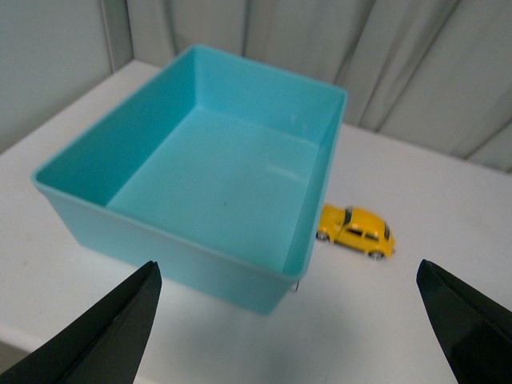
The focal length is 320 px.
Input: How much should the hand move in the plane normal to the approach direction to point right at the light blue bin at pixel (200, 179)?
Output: left by 3.2 inches, down by 4.9 inches
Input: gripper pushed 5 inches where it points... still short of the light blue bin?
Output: yes
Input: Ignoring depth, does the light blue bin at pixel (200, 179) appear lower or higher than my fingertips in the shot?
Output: higher
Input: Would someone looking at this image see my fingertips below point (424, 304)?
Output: no
